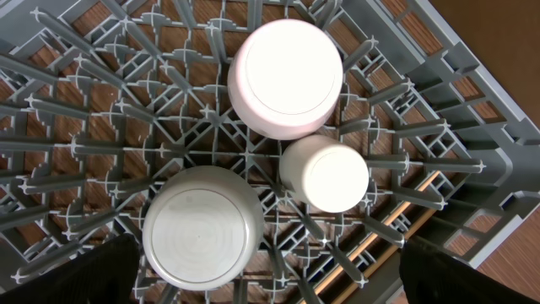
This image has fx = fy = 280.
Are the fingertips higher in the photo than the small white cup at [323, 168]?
No
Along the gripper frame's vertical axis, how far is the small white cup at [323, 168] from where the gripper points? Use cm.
3.7cm down
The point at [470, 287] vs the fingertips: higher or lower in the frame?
Lower
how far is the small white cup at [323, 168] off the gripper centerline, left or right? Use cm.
4.3cm to the right
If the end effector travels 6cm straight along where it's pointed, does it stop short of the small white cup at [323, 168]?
Yes
